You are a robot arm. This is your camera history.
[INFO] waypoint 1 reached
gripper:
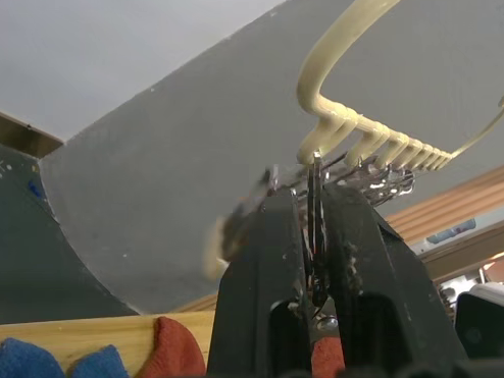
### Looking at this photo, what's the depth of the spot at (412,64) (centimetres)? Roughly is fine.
about 73 cm

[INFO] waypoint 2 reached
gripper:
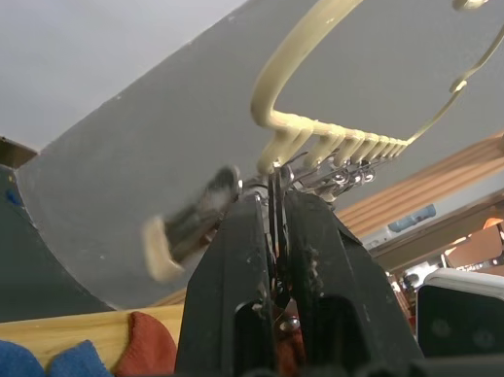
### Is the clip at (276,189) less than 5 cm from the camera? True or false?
false

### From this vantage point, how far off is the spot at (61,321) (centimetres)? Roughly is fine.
about 31 cm

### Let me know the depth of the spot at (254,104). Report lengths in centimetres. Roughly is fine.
about 9 cm

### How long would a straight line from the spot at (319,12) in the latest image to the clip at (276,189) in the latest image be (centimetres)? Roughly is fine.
about 4 cm

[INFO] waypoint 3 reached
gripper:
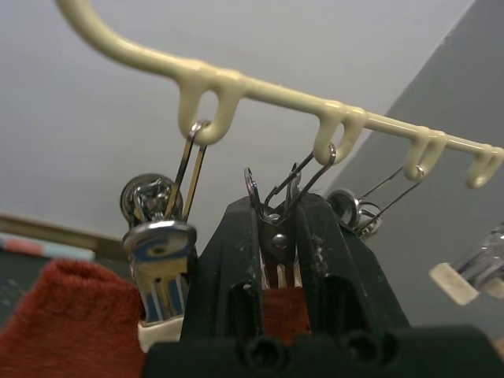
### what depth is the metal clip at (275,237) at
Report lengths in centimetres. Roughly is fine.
about 9 cm

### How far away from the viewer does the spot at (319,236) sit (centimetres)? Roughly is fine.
about 7 cm

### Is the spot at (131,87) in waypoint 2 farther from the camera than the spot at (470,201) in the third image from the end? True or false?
true

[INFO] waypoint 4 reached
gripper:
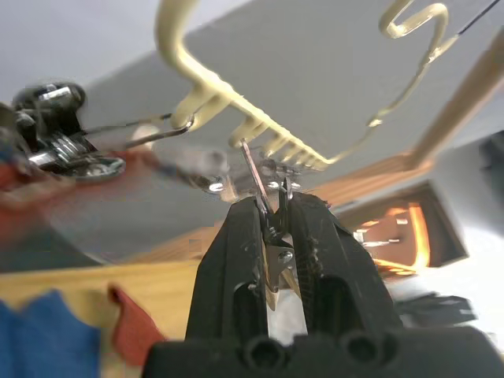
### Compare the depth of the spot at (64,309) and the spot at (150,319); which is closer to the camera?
the spot at (64,309)

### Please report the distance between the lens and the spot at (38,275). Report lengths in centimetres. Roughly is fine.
about 29 cm

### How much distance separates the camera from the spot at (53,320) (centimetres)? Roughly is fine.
about 28 cm

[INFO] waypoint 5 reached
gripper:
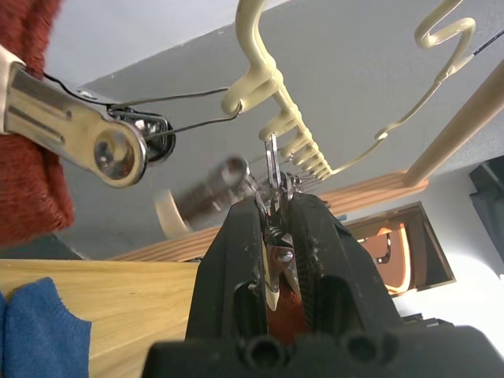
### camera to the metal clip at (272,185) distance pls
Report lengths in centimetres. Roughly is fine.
about 11 cm

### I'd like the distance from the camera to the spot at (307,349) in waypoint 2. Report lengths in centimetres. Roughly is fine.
about 7 cm

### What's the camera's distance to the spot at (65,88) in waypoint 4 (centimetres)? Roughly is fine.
about 15 cm

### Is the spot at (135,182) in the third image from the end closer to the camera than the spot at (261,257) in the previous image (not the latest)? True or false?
false

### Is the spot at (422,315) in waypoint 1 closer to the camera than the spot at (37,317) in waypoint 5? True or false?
true

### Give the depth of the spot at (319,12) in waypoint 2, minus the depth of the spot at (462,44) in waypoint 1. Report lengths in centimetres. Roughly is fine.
-62 cm

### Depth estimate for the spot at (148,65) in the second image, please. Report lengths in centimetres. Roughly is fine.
about 99 cm

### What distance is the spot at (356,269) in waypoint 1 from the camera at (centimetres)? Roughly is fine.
about 7 cm

